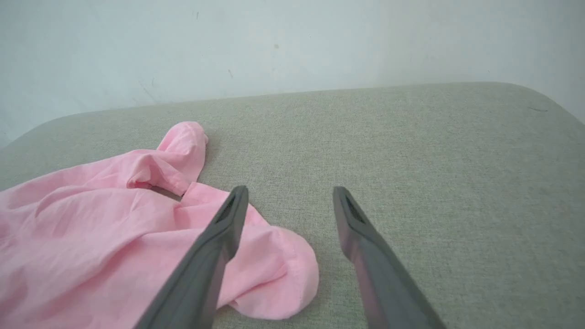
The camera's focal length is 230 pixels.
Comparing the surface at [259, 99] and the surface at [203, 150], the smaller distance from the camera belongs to the surface at [203, 150].
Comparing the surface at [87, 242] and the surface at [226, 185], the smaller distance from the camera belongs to the surface at [87, 242].
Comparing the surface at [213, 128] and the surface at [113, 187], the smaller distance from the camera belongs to the surface at [113, 187].
